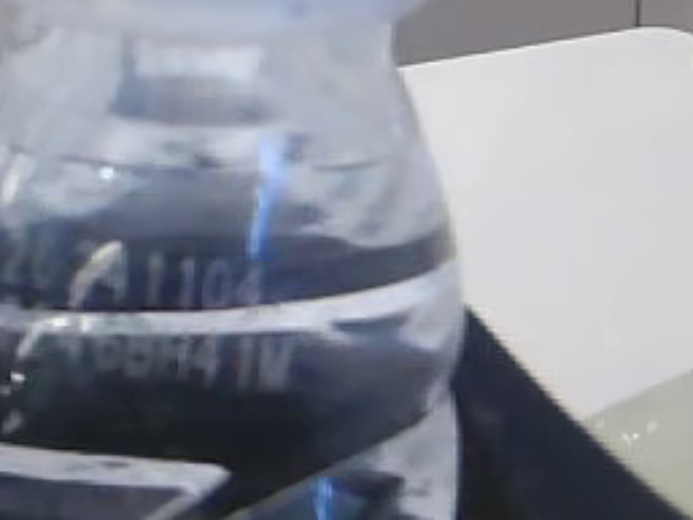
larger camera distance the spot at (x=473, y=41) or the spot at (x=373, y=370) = spot at (x=473, y=41)
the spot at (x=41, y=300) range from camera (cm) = 8.5
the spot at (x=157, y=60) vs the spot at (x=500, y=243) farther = spot at (x=500, y=243)
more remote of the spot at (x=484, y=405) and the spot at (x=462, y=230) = spot at (x=462, y=230)
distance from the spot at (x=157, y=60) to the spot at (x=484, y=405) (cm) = 3.5
